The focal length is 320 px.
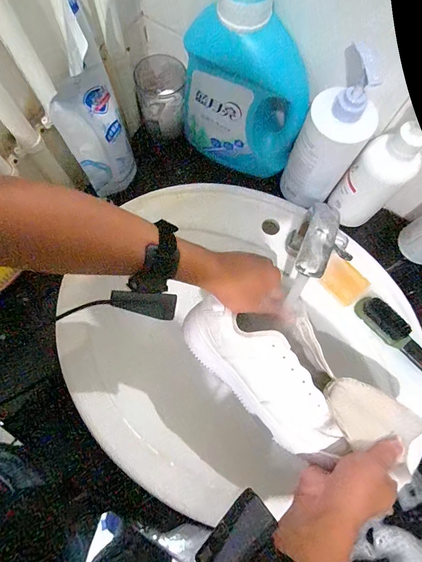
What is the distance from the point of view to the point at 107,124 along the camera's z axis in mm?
423

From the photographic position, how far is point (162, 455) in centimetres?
43.5

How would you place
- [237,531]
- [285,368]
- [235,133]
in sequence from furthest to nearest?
[235,133]
[285,368]
[237,531]

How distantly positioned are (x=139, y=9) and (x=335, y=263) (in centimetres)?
47.3

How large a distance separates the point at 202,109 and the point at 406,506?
1.979 ft

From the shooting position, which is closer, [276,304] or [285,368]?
[285,368]

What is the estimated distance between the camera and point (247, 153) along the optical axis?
1.632 ft

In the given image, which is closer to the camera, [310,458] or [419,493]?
[310,458]

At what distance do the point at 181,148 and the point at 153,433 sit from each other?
44.1 centimetres

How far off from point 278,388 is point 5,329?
401mm

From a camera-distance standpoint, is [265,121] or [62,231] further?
[265,121]

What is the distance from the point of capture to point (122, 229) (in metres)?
0.31

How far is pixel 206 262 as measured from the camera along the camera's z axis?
36.6 cm

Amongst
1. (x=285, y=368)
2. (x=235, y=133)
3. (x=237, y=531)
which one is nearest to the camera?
(x=237, y=531)

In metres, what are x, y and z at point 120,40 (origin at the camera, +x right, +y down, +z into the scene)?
(-0.124, -0.330, 0.446)

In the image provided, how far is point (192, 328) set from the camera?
0.42m

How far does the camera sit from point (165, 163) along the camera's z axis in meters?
0.55

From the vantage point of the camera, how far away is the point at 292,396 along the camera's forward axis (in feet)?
1.19

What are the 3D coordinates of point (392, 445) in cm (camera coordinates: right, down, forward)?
(19.9, 18.1, 35.5)

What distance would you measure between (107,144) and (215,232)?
0.20m

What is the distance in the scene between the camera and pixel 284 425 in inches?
14.49

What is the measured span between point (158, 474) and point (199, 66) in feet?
1.71

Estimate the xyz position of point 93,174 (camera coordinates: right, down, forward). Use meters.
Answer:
(-0.169, -0.153, 0.467)
